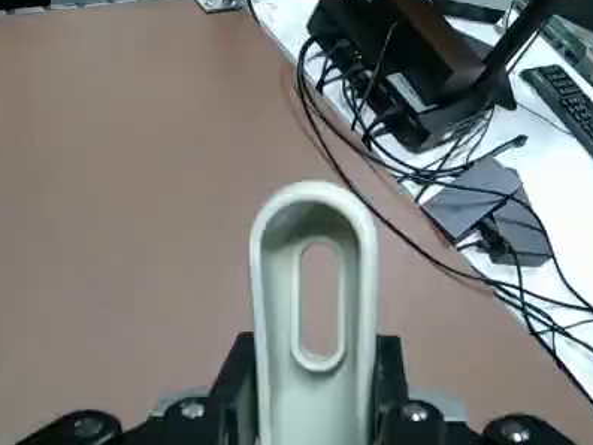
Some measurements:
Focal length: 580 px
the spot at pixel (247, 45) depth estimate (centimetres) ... 78
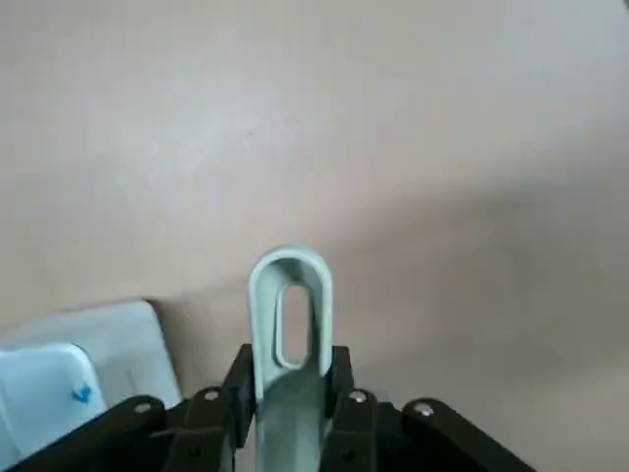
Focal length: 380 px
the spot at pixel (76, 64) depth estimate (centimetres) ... 37
